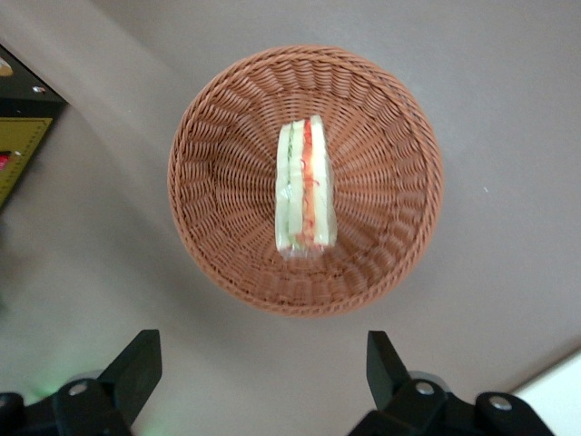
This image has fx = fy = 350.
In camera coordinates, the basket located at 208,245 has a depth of 41.9 centimeters.
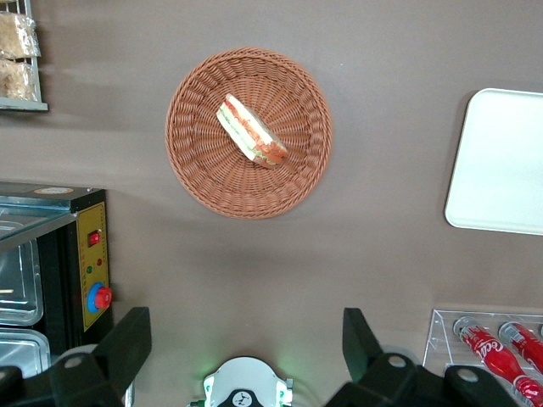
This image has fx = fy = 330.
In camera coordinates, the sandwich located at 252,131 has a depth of 51.8 centimeters.
